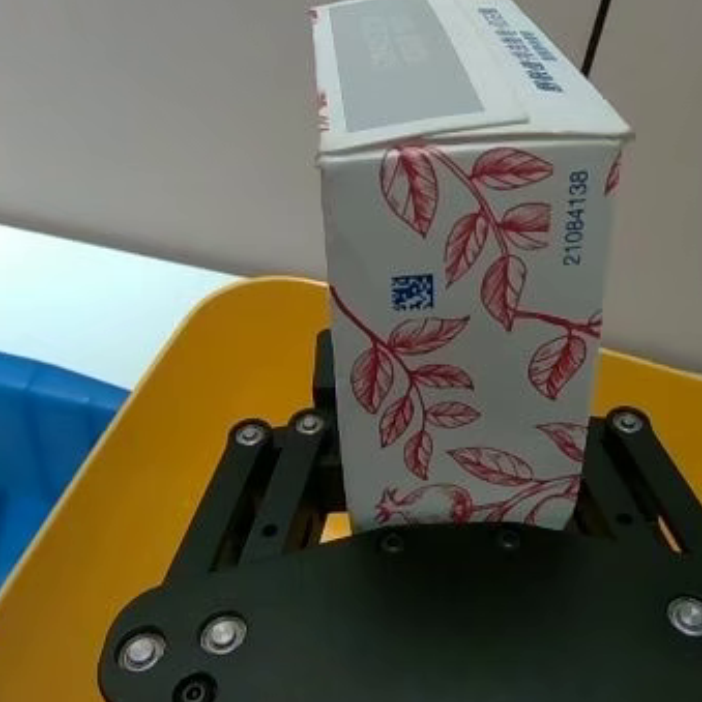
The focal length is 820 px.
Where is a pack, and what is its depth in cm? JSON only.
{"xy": [458, 299], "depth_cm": 10.5}
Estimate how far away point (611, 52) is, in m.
0.34
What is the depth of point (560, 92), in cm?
10.6
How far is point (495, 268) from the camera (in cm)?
10.3
